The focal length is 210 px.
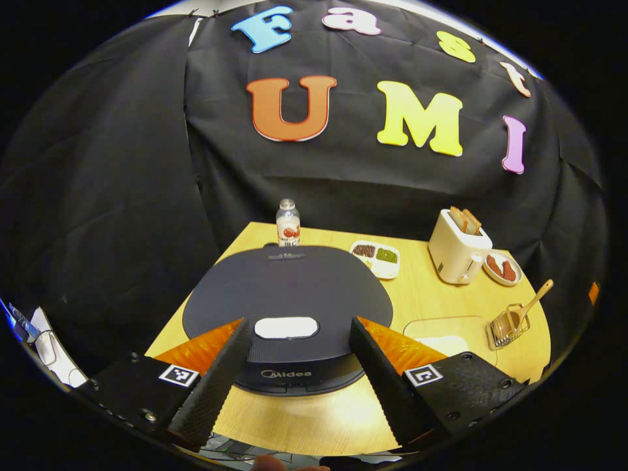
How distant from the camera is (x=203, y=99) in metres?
0.545

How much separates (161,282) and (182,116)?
0.779 metres

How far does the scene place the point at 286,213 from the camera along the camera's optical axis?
0.529 m

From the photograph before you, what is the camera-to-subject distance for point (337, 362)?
132mm

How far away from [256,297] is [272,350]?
66 mm

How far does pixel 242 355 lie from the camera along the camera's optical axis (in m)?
0.112

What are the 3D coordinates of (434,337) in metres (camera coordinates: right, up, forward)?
(0.256, -0.242, 0.335)

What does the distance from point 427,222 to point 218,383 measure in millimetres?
882

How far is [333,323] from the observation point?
0.157m

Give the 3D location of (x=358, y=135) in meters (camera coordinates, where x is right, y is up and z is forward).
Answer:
(0.156, 0.390, 0.628)

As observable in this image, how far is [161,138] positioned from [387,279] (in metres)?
0.914

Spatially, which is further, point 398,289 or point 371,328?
point 398,289

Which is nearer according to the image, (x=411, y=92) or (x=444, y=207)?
(x=411, y=92)

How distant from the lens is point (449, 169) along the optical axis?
0.641 meters

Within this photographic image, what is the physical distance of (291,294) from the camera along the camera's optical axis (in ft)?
0.626

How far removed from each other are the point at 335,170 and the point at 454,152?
48.1 centimetres

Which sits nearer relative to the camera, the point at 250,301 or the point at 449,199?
the point at 250,301

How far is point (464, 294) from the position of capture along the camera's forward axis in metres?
0.438

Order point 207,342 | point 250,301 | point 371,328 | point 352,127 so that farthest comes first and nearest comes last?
1. point 352,127
2. point 250,301
3. point 371,328
4. point 207,342

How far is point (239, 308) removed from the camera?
0.558 ft

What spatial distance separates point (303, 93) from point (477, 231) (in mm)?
729

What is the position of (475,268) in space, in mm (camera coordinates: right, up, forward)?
(424, -96, 421)

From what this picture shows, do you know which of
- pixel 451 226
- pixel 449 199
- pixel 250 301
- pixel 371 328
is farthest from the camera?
pixel 449 199
